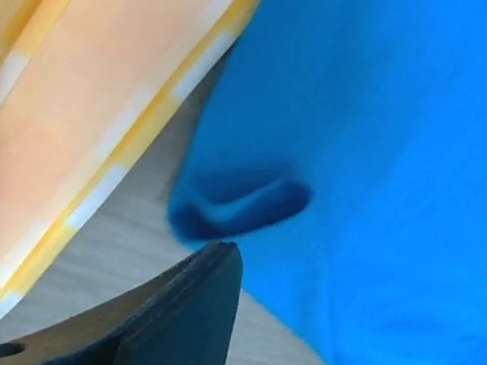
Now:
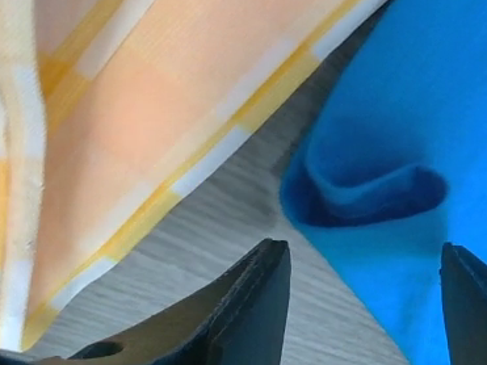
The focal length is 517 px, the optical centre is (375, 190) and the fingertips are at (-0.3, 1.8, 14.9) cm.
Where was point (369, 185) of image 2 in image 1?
[246, 200]
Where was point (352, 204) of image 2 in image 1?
[233, 217]
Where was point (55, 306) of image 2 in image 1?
out of view
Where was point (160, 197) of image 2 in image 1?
[57, 232]
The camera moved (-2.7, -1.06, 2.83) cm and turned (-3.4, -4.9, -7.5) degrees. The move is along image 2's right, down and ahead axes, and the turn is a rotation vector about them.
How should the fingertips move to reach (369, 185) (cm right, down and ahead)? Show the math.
Match in image 1: (246, 200)
Lens distortion: small
With the camera's turn undone = (246, 200) rotated by (3.4, 4.9, 7.5) degrees = (294, 156)
Disparity in x = 294 - 369 = -75 px
Pixels from centre = 294 - 375 = -81 px
Depth = (focal length · move right - pixels from centre · move ahead) / disparity = (517 · (-2.7) - (-81) · 2.83) / (-75) = (-1395.9 - (-229.23)) / (-75) = -1166.67 / (-75) = 15.6 cm
Right of the camera = (x - centre x) · depth / focal length = (369 - 375) · 15.6 / 517 = -0.2 cm
Down from the camera = (y - centre y) · depth / focal length = (185 - 190) · 15.6 / 517 = -0.2 cm
Offset = (right, down, depth) - fingertips = (-0.2, -0.2, 15.6) - (-0.3, 1.8, 14.9) = (0.1, -2.0, 0.7) cm
Would closing now pinch that exact spot? no
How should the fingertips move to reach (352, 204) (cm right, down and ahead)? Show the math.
Match in image 1: (233, 217)
Lens distortion: small
With the camera's turn undone = (233, 217) rotated by (3.4, 4.9, 7.5) degrees = (279, 171)
Disparity in x = 279 - 352 = -73 px
Pixels from centre = 279 - 375 = -96 px
Depth = (focal length · move right - pixels from centre · move ahead) / disparity = (517 · (-2.7) - (-96) · 2.83) / (-73) = (-1395.9 - (-271.68)) / (-73) = -1124.22 / (-73) = 15.4 cm
Right of the camera = (x - centre x) · depth / focal length = (352 - 375) · 15.4 / 517 = -0.7 cm
Down from the camera = (y - centre y) · depth / focal length = (204 - 190) · 15.4 / 517 = 0.4 cm
Offset = (right, down, depth) - fingertips = (-0.7, 0.4, 15.4) - (-0.3, 1.8, 14.9) = (-0.4, -1.4, 0.5) cm
Would closing now pinch that exact spot? maybe
